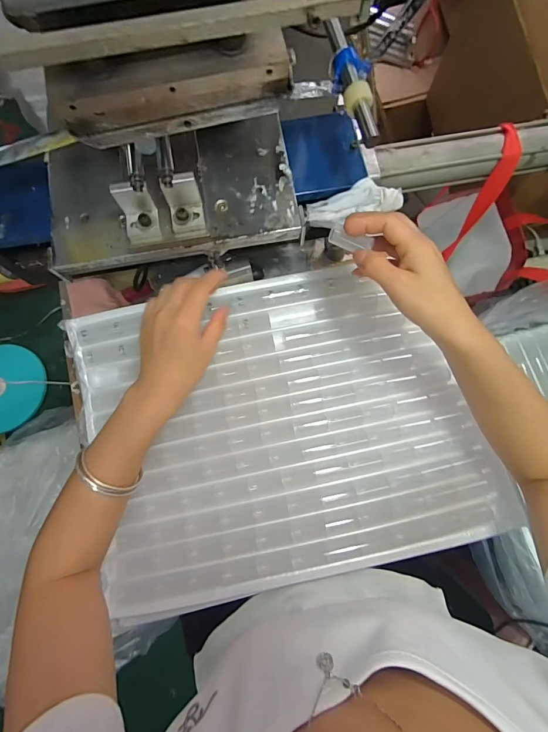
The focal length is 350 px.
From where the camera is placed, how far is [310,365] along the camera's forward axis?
1.357 ft

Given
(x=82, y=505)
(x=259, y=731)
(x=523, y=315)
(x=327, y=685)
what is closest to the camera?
(x=259, y=731)

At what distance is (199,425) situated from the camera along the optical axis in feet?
1.317

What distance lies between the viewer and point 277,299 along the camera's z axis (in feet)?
1.412

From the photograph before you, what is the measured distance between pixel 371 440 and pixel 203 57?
0.372 metres

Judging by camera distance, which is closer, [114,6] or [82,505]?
[114,6]

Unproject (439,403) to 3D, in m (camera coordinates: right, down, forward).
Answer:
(0.195, 0.044, 0.407)

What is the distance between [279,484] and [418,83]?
114.9 cm

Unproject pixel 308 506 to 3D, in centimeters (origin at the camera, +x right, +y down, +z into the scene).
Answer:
(3.8, 15.4, 38.3)

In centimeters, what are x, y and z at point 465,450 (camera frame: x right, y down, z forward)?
(22.1, 9.7, 40.1)

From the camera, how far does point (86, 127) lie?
0.269 metres

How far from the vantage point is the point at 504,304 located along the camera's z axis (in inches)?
23.55

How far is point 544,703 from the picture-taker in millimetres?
178

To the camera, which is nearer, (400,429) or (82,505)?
(82,505)

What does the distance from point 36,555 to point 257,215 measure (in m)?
0.367

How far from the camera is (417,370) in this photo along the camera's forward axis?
0.415 metres

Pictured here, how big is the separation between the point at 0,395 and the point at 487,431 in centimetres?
128.2

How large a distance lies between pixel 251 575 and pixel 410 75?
50.09 inches

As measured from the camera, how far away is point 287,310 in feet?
1.416

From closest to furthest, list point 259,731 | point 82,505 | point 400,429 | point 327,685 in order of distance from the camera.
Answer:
point 259,731
point 327,685
point 82,505
point 400,429

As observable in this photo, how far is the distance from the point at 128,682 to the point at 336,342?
3.002ft

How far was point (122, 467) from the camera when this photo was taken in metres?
0.306

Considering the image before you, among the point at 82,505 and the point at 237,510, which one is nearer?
the point at 82,505
